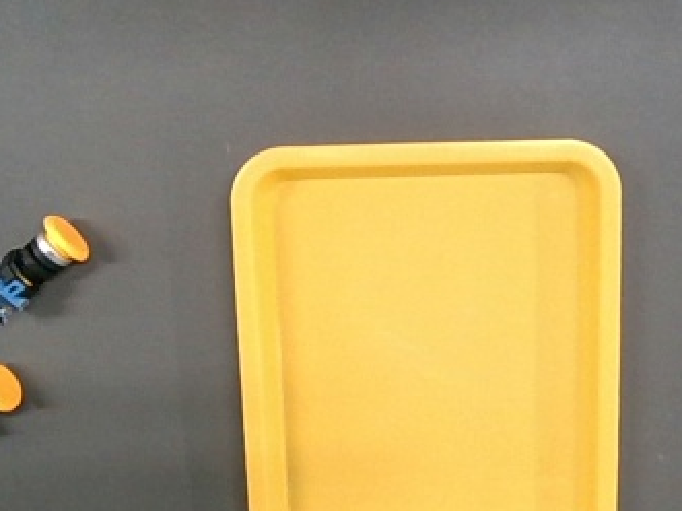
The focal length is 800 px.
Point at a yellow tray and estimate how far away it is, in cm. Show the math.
Pixel: (427, 285)
Opposite edges: (242, 377), (617, 368)
Size in the image = sqrt((617 - 242)**2 + (377 - 368)**2) = 375 px
True size ~ 26.2 cm
Distance from the camera = focal length * true size / size in the image = 800 * 26.2 / 375 = 55.9 cm
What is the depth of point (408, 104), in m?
0.559
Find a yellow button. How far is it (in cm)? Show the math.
Pixel: (66, 237)
Opposite edges: (45, 218), (86, 259)
Size in the image = sqrt((86 - 45)**2 + (259 - 218)**2) = 58 px
True size ~ 3.9 cm
Distance from the camera = focal length * true size / size in the image = 800 * 3.9 / 58 = 53.8 cm
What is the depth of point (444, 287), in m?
0.575
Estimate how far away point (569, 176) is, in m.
0.559
